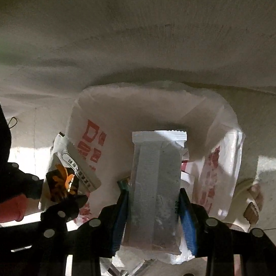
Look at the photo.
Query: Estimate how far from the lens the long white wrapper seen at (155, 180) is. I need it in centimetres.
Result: About 11.8 cm.
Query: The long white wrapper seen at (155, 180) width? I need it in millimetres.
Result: That'd be about 37 mm.
